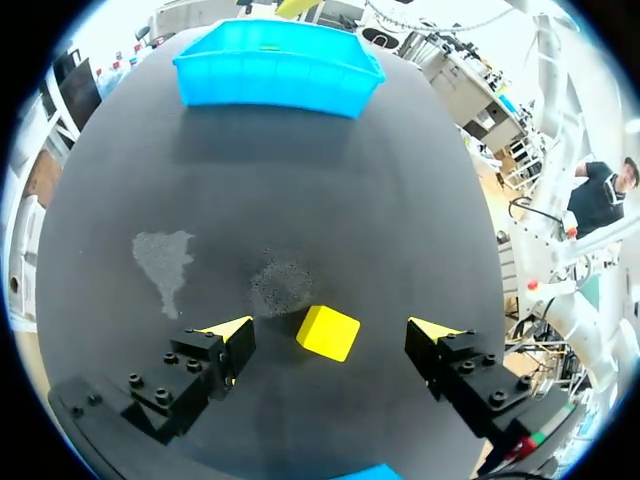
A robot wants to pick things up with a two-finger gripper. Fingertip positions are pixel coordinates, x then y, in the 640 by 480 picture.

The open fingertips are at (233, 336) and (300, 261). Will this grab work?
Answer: No

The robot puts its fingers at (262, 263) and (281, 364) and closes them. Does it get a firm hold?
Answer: No

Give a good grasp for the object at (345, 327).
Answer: [[312, 282], [335, 374]]

